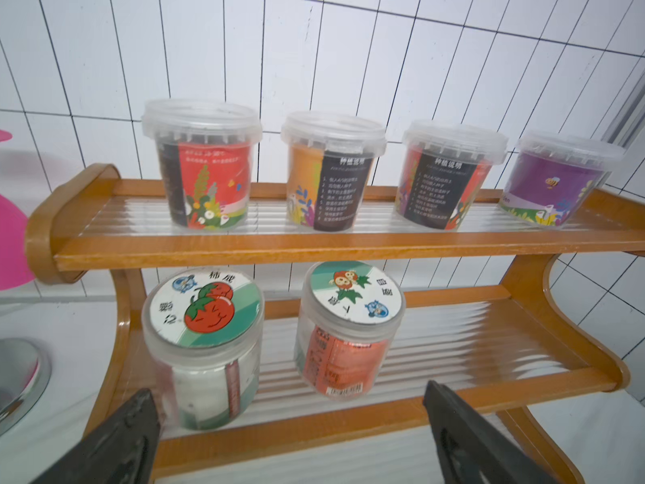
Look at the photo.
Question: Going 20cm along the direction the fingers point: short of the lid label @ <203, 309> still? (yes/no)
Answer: No

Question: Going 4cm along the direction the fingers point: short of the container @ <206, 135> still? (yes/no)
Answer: Yes

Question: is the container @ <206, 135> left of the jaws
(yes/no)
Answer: Yes

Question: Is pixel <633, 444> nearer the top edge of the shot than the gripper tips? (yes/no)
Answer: No

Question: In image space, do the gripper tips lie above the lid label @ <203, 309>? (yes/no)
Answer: No

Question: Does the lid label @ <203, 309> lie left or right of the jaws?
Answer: left

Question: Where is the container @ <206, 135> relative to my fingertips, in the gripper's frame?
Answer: 4.1cm left, 7.1cm up and 8.5cm forward

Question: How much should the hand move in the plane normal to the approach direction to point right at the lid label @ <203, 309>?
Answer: 5.6cm left and 3.4cm down

